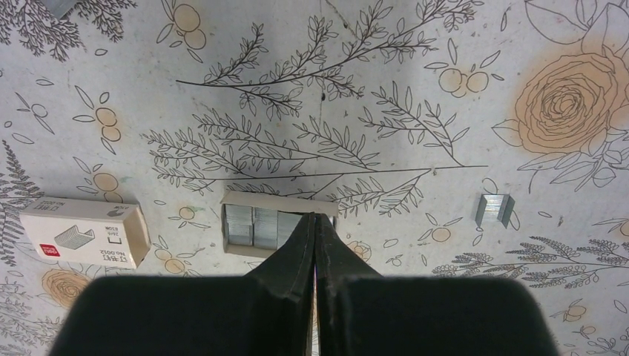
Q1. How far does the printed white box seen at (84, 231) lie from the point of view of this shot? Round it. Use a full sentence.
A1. The printed white box seen at (84, 231) lies at roughly 16 centimeters from the camera.

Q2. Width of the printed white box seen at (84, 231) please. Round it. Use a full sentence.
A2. The printed white box seen at (84, 231) is roughly 3 centimeters across.

